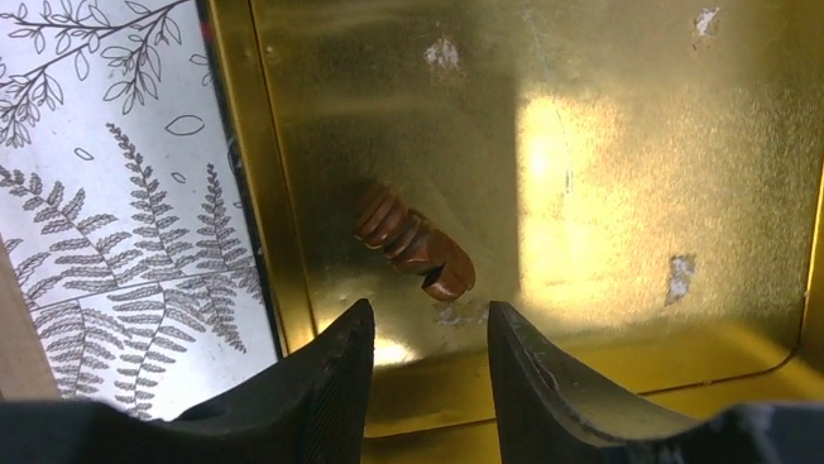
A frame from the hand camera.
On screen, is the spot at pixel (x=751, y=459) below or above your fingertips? below
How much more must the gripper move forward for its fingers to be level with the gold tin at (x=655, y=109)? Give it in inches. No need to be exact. 2
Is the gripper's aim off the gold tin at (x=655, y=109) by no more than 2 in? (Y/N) N
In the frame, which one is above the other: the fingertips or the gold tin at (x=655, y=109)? the gold tin at (x=655, y=109)
